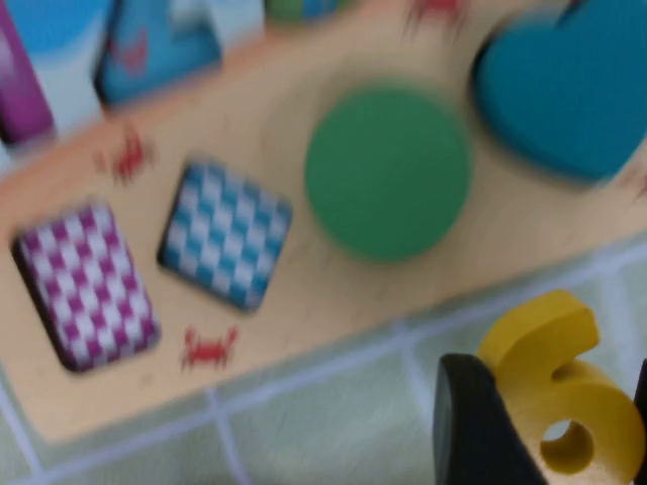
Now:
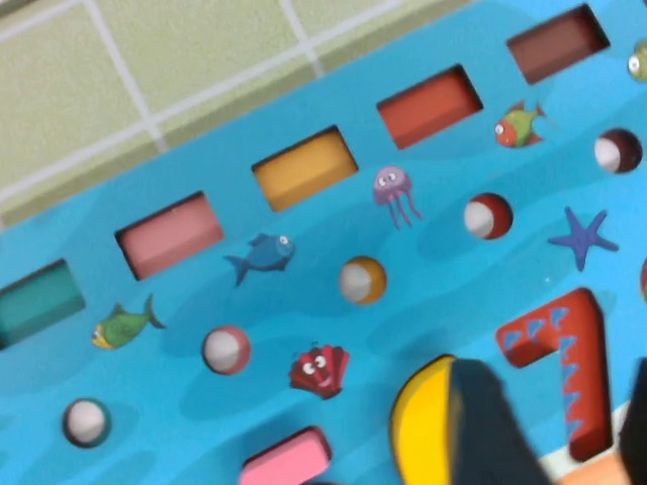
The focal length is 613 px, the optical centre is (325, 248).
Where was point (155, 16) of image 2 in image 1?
out of view
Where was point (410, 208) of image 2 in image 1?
out of view
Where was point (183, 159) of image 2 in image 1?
out of view
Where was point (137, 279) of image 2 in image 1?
out of view
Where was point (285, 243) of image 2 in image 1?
out of view
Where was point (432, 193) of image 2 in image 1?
out of view
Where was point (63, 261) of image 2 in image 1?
out of view
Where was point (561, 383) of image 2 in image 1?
out of view
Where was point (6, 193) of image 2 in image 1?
out of view
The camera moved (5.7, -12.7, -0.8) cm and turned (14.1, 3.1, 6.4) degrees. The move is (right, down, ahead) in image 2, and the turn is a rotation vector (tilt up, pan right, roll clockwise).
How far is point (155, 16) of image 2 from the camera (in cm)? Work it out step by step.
Same point in image 1: out of view, so can't triangulate
Depth ≈ 18.0 cm
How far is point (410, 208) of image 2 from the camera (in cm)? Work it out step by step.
Same point in image 1: out of view, so can't triangulate
Depth ≈ 16.8 cm
